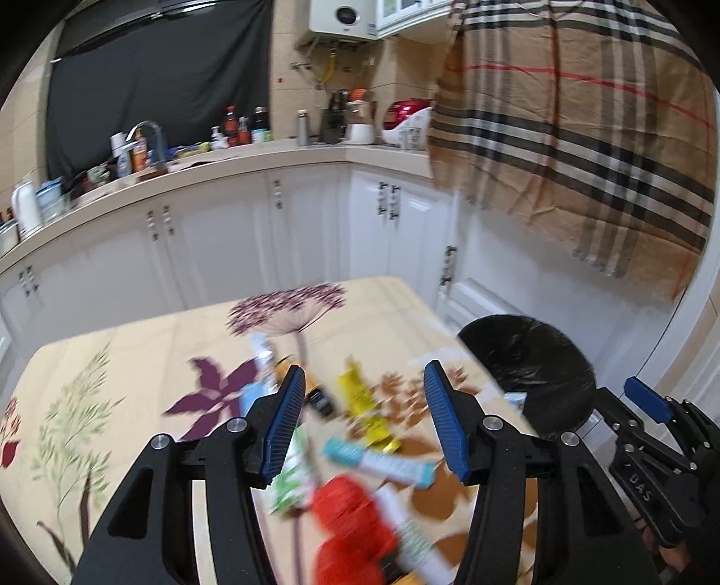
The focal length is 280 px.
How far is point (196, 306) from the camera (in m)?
1.021
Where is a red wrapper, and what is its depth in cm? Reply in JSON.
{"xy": [351, 522], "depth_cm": 12.5}
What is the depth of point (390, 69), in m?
1.043
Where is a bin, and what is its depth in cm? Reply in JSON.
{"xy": [531, 365], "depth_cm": 47.4}
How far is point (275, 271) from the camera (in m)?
1.147
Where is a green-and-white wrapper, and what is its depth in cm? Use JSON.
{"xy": [288, 482], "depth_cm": 15.8}
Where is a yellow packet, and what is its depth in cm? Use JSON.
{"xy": [360, 396], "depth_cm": 22.9}
